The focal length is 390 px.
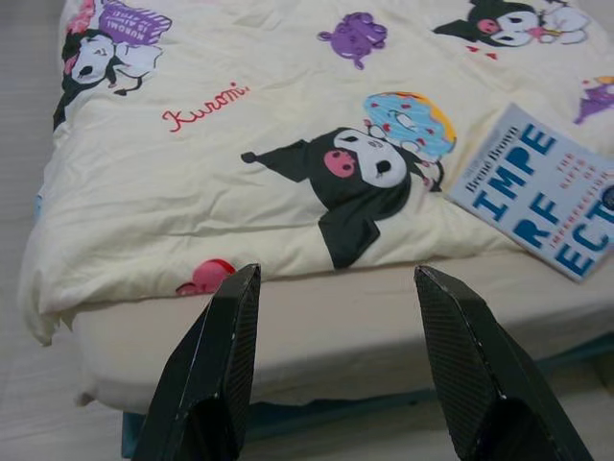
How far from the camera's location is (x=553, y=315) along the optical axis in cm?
46.6

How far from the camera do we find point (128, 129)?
494 millimetres

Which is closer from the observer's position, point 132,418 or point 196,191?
point 196,191

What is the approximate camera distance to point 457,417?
83 mm

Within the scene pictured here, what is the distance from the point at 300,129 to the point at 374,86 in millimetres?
155

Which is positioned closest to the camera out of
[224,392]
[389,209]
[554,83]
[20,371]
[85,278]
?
[224,392]

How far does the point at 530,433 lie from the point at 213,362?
0.180 feet

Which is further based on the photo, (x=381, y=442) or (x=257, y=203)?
(x=381, y=442)

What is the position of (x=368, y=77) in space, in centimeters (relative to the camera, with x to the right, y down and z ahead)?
(9.4, -23.0, 59.4)

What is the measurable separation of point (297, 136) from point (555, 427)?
1.523 feet

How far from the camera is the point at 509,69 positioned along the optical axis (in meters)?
0.622

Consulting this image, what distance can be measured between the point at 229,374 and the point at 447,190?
0.471 m

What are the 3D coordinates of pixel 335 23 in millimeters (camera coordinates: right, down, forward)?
(47, -339, 646)

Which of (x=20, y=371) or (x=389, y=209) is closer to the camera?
(x=389, y=209)

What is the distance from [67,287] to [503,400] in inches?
17.37

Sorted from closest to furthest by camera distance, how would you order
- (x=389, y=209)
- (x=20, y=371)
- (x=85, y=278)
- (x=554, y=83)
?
(x=85, y=278) < (x=389, y=209) < (x=554, y=83) < (x=20, y=371)

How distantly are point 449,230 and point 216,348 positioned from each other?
0.438 metres

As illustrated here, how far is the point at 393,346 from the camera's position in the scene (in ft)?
1.401

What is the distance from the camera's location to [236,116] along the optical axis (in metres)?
0.517

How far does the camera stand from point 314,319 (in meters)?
0.422

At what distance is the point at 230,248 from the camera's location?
0.432 meters

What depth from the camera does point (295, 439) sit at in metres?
0.736

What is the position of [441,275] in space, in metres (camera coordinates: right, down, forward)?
(0.035, 0.012, 0.103)
